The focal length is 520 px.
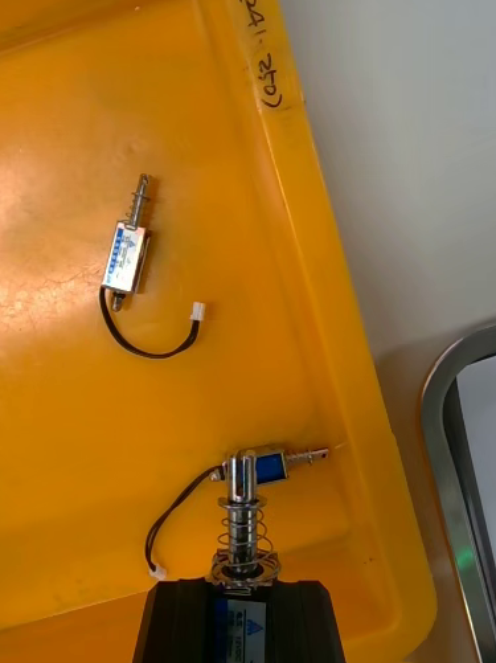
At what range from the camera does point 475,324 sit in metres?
0.253

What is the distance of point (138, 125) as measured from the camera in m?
0.237

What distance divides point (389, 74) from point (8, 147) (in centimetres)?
17.5

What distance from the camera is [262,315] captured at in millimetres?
249

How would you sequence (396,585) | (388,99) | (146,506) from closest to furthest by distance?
(396,585), (388,99), (146,506)

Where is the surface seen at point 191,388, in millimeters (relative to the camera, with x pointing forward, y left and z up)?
(253, 28, -28)

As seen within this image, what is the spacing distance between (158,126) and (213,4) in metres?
0.057

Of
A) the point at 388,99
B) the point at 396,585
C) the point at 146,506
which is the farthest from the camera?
the point at 146,506

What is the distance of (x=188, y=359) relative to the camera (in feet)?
0.825

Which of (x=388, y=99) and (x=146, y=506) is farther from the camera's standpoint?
(x=146, y=506)

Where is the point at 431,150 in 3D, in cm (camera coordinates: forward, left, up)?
(24.1, -8.4, 8.3)

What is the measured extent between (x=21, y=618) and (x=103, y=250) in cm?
20.2

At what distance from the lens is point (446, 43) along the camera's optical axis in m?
0.235

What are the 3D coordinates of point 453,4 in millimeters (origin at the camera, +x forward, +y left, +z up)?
(233, -90, 144)

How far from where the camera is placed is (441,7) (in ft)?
0.765

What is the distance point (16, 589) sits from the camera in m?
0.268

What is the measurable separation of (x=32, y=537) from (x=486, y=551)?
0.237 m

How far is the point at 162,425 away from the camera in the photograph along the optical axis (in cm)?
25.6

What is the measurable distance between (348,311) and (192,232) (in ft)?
0.307

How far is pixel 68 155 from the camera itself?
238 mm

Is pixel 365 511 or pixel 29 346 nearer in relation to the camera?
pixel 365 511

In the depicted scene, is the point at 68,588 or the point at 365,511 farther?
the point at 68,588

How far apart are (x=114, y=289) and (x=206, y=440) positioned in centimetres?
8.7
